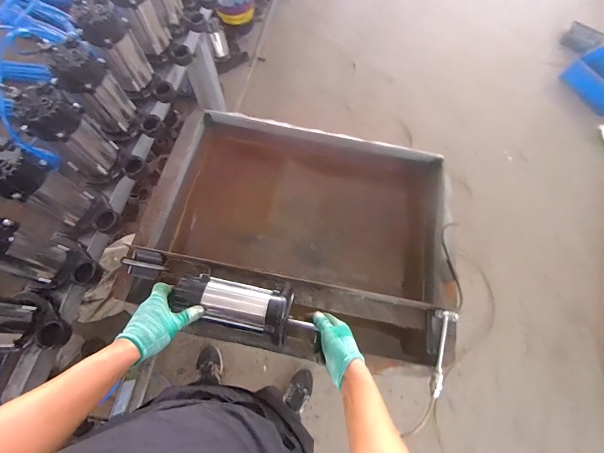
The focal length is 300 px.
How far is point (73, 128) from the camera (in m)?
0.62
